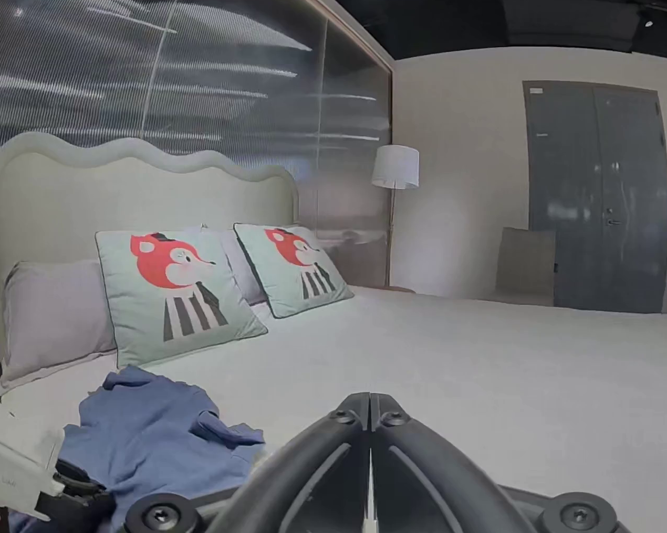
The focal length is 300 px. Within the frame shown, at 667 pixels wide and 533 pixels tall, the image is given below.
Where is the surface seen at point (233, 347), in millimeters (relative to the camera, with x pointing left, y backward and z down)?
(261, -729, 206)

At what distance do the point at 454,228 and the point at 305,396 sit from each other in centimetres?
250.4

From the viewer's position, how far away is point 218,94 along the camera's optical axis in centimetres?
127.8

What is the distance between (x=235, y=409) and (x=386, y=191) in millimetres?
2682

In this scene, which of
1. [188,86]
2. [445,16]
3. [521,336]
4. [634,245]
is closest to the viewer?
[521,336]

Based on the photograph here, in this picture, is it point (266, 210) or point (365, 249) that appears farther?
point (365, 249)

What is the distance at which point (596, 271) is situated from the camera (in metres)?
1.94

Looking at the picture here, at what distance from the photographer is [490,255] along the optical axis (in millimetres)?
2468

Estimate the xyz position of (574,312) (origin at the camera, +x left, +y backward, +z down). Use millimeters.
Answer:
(-923, -885, 182)

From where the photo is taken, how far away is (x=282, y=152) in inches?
66.48

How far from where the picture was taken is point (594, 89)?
66.50 inches

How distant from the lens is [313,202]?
1971 millimetres

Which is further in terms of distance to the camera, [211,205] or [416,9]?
[416,9]

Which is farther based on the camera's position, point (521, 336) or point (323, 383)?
point (521, 336)

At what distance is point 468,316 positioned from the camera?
3.101ft

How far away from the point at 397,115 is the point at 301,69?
1456mm

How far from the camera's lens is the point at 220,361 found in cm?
64.1

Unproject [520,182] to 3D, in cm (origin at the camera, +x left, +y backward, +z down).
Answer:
(-166.4, -225.7, -77.0)

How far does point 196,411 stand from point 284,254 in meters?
0.75

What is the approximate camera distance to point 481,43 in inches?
88.17

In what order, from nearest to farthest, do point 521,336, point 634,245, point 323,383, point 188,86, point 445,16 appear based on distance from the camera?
point 323,383 → point 521,336 → point 188,86 → point 634,245 → point 445,16

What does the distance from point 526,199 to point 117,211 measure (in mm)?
2874

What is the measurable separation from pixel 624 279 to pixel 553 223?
88.3 cm
